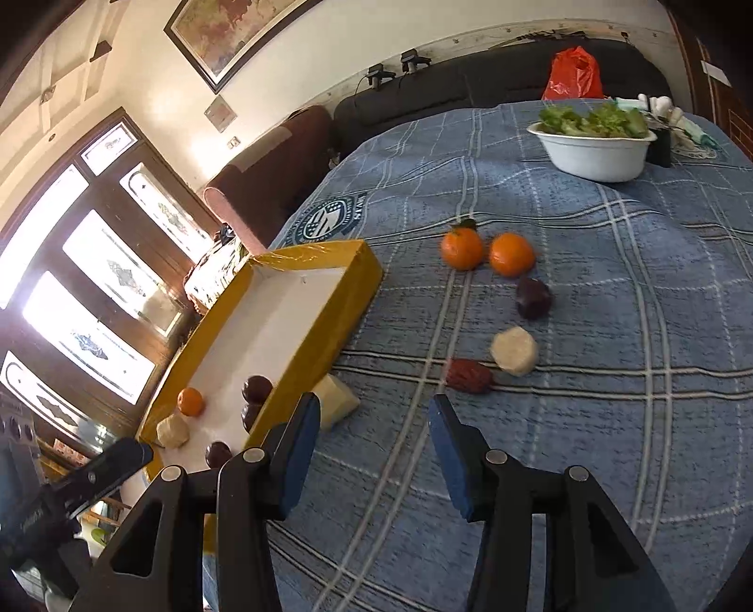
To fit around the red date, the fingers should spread 2 centimetres.
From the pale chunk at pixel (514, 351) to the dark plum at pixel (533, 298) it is 4 centimetres.
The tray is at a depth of 23 centimetres.
